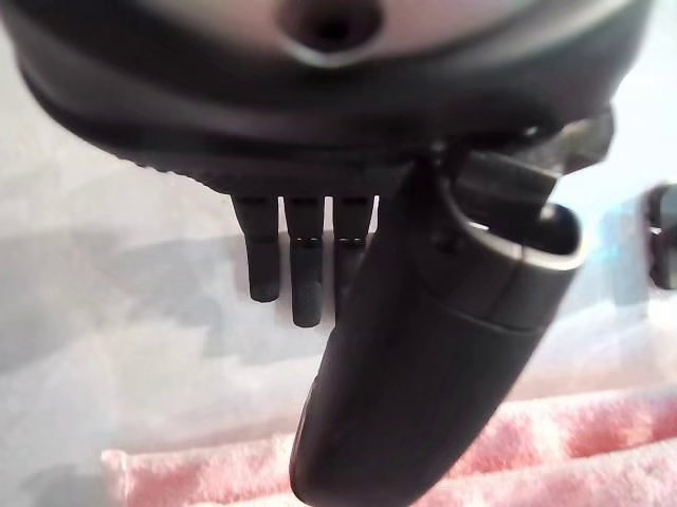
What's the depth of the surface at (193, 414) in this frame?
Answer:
about 200 mm
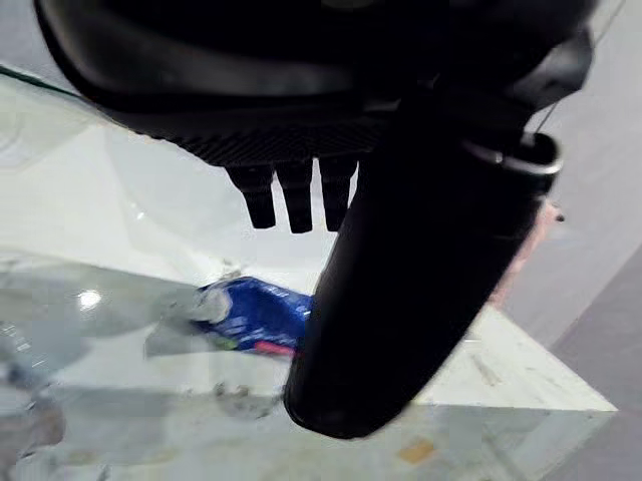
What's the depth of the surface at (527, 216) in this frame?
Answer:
about 42 mm
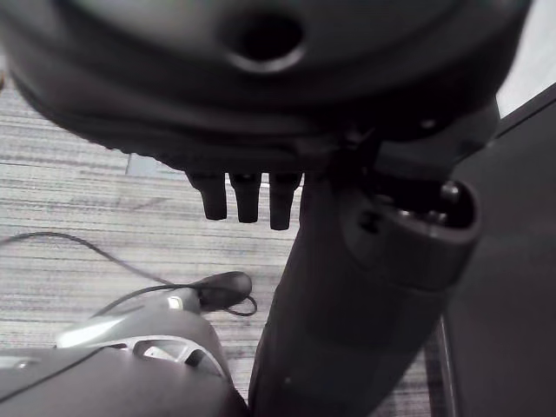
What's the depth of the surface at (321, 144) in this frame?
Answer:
about 56 mm
